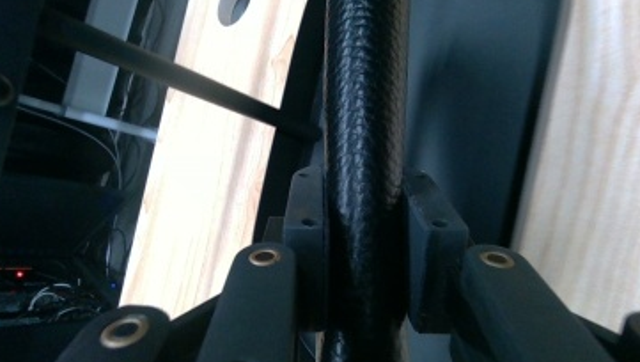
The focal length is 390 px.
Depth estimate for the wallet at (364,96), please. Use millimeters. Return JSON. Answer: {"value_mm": 91}
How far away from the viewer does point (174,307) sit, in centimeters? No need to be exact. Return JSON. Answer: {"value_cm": 35}
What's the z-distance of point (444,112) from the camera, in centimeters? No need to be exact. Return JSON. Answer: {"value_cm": 22}
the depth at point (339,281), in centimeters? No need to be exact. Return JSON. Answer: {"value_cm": 9}
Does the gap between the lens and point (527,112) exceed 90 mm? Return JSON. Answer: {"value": true}
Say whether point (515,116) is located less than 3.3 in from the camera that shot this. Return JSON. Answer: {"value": false}
